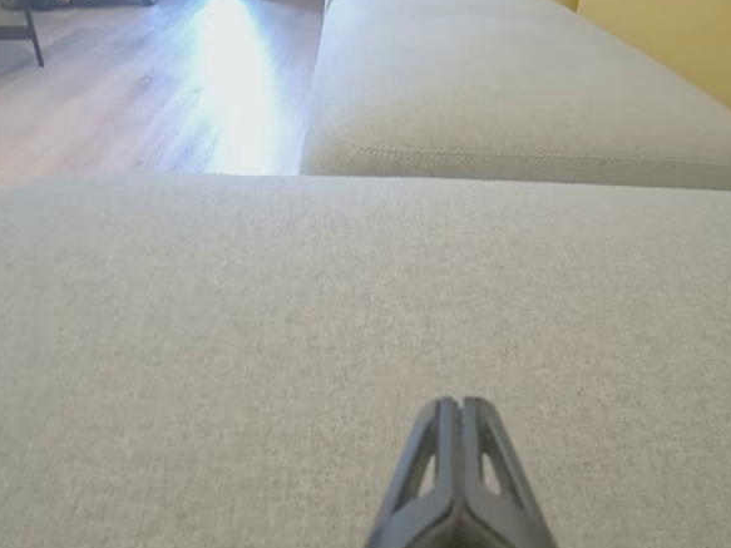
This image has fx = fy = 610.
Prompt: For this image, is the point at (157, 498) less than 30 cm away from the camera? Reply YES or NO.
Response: YES.

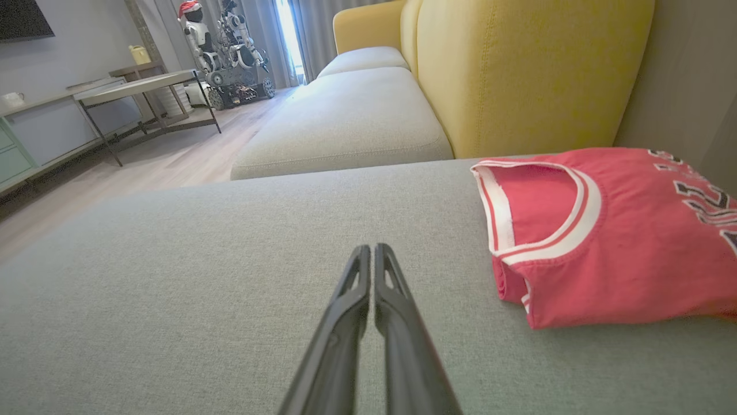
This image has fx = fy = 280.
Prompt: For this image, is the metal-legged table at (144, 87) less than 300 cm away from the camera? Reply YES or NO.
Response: YES.

